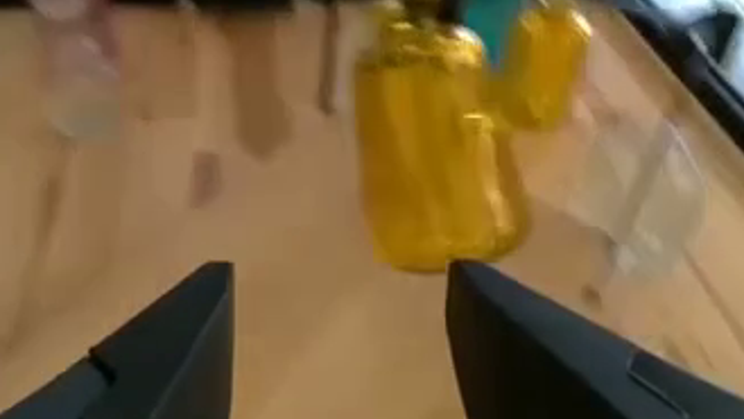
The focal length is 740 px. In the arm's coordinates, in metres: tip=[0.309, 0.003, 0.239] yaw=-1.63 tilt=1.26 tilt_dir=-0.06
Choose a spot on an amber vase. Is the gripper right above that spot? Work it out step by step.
Amber vase: at (433, 164)
Spot straight below the gripper: below the picture
Gap right in the picture ≈ 0.048 m
Gap up in the picture ≈ 0.150 m
Picture right, in the arm's axes = (cos(yaw), sin(yaw)) = (cos(-1.63), sin(-1.63)) = (-0.059, -0.998)
Picture up, in the arm's axes = (-sin(yaw), cos(yaw)) = (0.998, -0.059)
Move = gap right × picture right + gap up × picture up = 0.048 × (-0.059, -0.998) + 0.150 × (0.998, -0.059) = (0.147, -0.057) m
Target = tip + move = (0.309, 0.003) + (0.147, -0.057) = (0.456, -0.054) m
Length of the move = √(0.147² + (-0.057)²) = 0.158 m
Lined up (within 0.02 m)? 0.158 ≥ 0.02, so no
